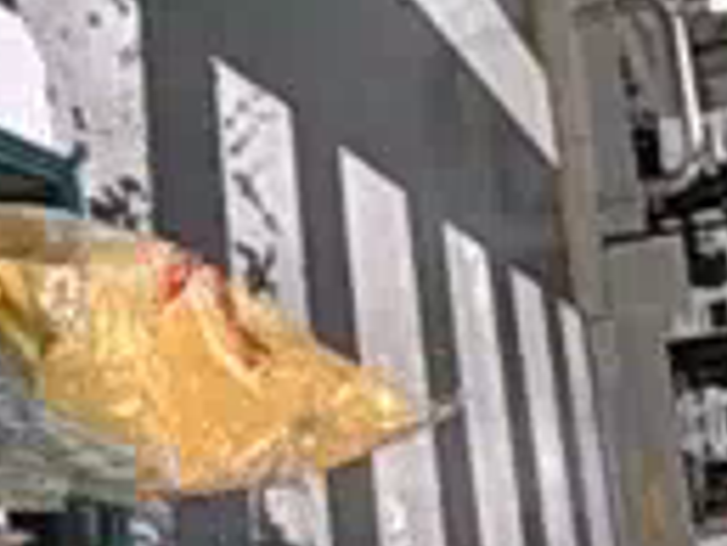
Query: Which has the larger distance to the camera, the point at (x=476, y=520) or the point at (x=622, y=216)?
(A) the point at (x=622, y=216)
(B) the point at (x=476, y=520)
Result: A
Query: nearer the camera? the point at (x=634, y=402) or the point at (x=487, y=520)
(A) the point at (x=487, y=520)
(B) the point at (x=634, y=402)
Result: A
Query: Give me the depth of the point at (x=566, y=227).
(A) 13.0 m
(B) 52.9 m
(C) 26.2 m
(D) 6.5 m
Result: D
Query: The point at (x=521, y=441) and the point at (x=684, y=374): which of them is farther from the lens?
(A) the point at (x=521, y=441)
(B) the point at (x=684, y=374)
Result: B
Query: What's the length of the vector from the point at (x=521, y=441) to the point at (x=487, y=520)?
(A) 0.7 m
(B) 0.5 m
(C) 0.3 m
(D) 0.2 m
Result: A
